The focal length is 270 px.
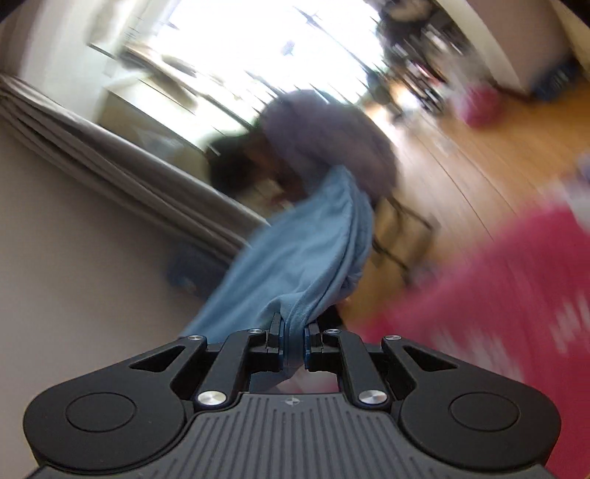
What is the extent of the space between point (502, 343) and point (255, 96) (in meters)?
2.84

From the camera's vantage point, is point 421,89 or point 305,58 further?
point 305,58

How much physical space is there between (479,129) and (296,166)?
3.287ft

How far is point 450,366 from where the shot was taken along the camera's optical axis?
67mm

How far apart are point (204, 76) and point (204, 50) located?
0.70 meters

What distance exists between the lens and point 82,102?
3.556ft

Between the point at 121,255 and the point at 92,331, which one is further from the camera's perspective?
the point at 121,255

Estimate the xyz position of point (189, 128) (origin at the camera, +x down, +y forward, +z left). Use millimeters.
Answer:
(-778, 1505, 646)

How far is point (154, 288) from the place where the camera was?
1218mm

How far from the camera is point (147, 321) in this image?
44.50 inches

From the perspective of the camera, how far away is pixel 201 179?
1348 mm

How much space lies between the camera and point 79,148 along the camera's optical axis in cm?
94.9

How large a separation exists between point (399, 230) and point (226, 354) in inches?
49.42

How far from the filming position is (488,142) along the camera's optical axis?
943 mm

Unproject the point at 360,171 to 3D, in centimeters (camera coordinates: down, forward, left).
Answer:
(-20.9, 67.5, -17.6)

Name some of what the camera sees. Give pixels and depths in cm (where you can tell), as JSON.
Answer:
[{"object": "overexposed window", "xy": [257, 48]}, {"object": "blurred person", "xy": [325, 140], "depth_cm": 64.8}]

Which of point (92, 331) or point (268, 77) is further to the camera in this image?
point (268, 77)

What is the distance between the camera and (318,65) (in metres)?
2.19
